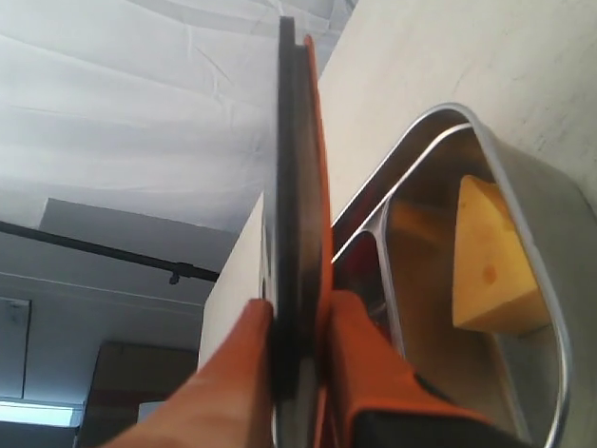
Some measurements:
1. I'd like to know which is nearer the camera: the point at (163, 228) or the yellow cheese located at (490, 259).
Pretty sure it's the yellow cheese located at (490, 259).
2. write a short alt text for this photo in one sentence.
a gripper holds a thin, dark, orange-edged object upright beside a metal container on a pale surface.
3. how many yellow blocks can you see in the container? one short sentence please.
there is one yellow block in it.
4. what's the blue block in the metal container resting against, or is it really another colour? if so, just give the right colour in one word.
yellow
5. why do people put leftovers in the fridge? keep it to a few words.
to keep them from spoiling
